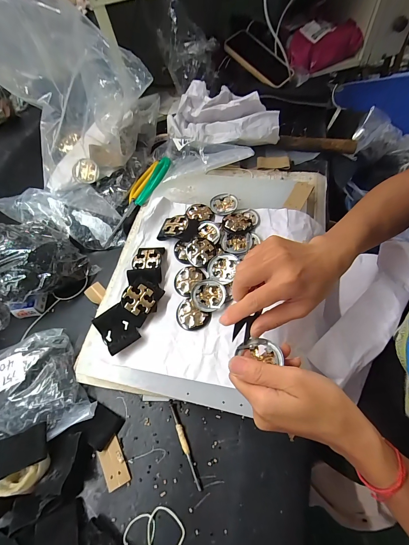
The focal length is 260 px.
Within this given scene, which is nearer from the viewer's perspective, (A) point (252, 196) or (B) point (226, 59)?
(A) point (252, 196)

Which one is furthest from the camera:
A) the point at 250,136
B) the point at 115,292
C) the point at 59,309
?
the point at 250,136

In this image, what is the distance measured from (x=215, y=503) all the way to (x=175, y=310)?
219mm

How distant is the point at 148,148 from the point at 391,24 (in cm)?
60.7

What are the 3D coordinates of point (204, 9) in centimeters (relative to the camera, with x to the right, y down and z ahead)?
(0.1, -51.8, 52.8)

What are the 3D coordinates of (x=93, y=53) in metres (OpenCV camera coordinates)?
(-0.134, -0.264, 0.325)

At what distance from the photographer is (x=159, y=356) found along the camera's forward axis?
32.4 centimetres

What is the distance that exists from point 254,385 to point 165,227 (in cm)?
26.3

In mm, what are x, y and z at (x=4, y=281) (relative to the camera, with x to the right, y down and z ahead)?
(-286, 12, 382)

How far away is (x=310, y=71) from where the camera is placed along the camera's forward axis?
0.625 meters

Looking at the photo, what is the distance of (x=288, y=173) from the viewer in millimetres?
471

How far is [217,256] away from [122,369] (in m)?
0.189

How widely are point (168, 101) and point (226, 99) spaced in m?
0.241

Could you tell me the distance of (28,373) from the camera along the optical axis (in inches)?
13.64

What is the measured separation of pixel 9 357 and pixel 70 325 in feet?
0.290

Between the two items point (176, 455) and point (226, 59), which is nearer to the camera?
point (176, 455)

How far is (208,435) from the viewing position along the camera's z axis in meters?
0.319

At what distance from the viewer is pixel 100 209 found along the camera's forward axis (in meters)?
0.491

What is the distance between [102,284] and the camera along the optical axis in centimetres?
44.2

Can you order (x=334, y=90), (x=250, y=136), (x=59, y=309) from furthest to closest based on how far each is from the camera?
1. (x=334, y=90)
2. (x=250, y=136)
3. (x=59, y=309)

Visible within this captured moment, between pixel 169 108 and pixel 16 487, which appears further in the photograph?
pixel 169 108

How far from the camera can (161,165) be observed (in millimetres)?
489

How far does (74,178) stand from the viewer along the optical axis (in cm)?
50.7
